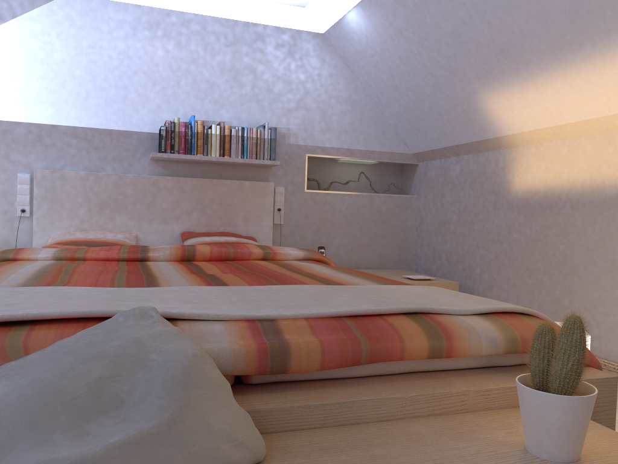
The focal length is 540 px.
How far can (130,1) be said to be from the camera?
3790 millimetres

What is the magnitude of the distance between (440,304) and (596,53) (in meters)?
1.75

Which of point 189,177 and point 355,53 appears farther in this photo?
point 355,53

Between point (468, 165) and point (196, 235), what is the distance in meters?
2.05

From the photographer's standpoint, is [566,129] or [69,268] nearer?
[69,268]

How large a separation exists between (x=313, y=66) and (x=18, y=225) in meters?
2.45

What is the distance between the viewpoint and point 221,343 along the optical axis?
1.15 meters

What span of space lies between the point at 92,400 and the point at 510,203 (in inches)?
125

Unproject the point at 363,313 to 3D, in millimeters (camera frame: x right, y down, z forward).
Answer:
(140, 210, 1374)

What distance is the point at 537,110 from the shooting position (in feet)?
10.1

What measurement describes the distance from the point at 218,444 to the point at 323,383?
1.39ft

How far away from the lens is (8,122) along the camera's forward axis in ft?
11.7

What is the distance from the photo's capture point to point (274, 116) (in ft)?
13.7

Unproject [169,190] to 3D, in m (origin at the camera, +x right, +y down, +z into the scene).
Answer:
(-1.00, -0.30, 3.83)

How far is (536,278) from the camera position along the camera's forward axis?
3.27 m

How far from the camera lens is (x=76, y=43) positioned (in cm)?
369

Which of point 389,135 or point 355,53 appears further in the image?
point 389,135

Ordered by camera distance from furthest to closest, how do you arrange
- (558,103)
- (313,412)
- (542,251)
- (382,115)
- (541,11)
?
(382,115)
(542,251)
(558,103)
(541,11)
(313,412)

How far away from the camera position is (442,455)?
100 centimetres

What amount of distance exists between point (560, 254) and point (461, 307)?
189 cm

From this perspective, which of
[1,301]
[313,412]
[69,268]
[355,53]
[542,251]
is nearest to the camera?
[313,412]

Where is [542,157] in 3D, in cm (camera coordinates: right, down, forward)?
(142, -45, 325)

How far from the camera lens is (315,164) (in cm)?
461
